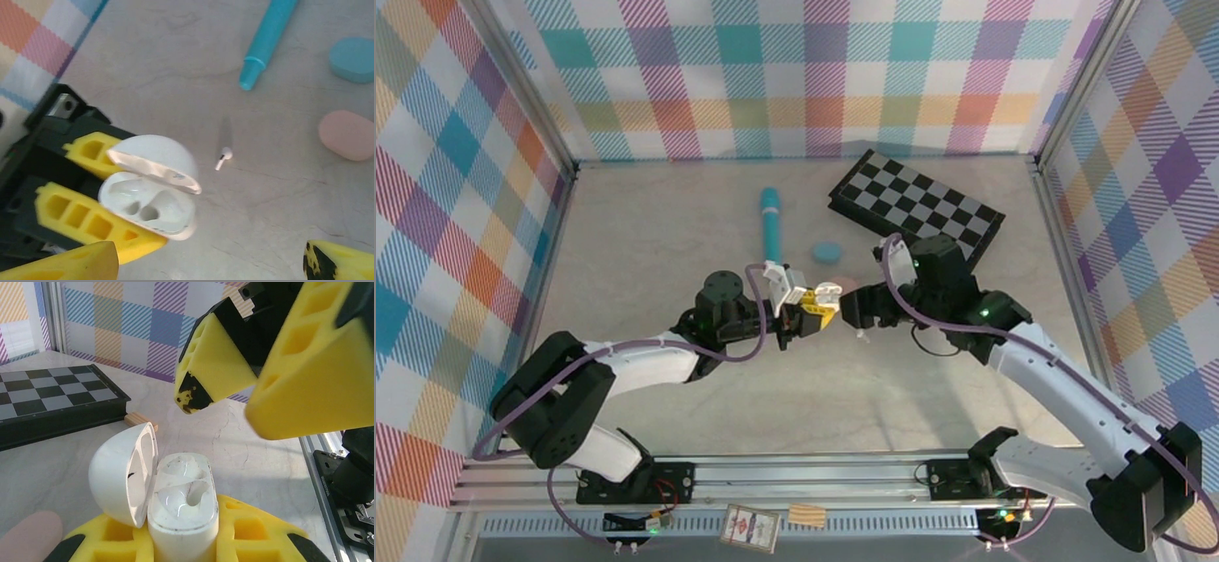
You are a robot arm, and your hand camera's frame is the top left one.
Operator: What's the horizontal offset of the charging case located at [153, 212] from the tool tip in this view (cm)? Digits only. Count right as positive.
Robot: -2.5
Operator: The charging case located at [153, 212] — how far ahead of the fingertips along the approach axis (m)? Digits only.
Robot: 0.026
